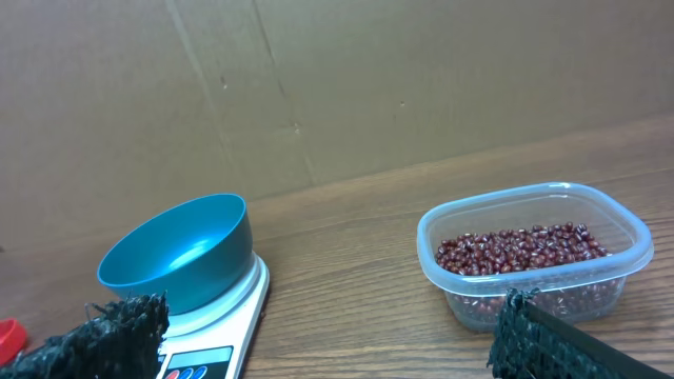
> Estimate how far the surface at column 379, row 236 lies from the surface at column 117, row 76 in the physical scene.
about 54.8 centimetres
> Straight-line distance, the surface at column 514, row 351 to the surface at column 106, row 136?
about 77.4 centimetres
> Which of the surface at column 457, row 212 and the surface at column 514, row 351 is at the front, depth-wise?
the surface at column 514, row 351
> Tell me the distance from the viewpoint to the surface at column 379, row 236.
about 44.8 centimetres
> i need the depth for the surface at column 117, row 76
about 61.3 centimetres
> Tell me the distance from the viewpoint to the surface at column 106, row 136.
about 66.6 centimetres
